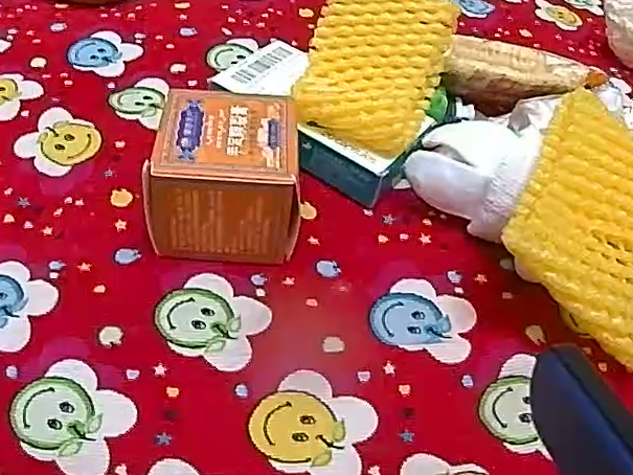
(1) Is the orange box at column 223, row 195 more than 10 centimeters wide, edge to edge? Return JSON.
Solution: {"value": false}
